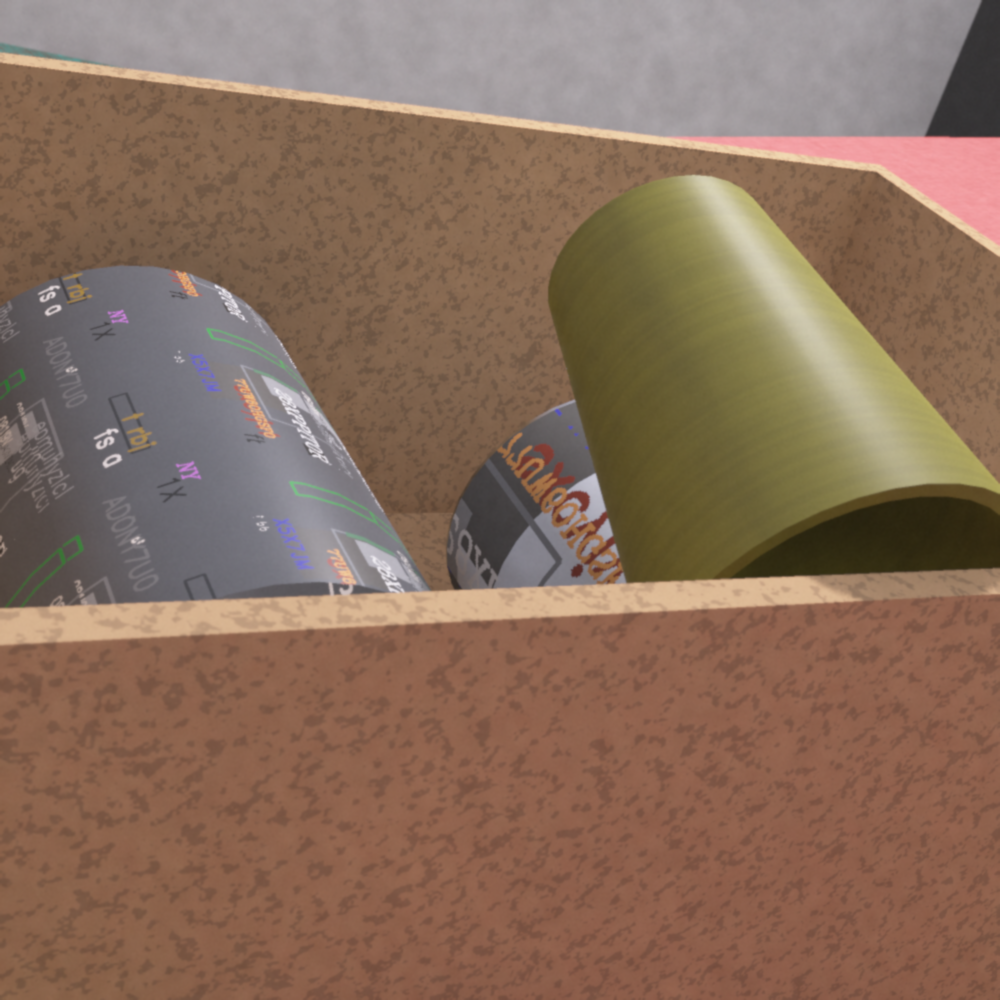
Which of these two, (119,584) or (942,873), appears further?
(942,873)

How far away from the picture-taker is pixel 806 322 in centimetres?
26.0

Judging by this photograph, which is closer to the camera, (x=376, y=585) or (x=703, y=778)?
(x=703, y=778)

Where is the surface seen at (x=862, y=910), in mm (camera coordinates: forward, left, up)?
(275, -66, -75)

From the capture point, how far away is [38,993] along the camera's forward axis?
0.199 meters

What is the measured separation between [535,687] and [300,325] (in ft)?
0.665

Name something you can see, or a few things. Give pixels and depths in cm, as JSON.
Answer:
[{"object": "cup", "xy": [750, 404], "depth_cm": 24.7}]

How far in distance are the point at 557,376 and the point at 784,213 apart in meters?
0.079

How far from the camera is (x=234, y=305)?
333 mm

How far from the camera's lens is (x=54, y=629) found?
0.169m

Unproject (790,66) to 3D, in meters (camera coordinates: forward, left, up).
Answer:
(3.016, -0.578, 0.863)

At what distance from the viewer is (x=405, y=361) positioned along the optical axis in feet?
1.331

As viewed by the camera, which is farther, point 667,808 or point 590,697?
point 667,808

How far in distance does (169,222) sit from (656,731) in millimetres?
195

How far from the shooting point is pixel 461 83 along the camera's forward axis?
2922 mm

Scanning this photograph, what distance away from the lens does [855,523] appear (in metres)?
0.292

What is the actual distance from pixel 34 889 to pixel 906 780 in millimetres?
144

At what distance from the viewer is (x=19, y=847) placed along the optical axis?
0.183m
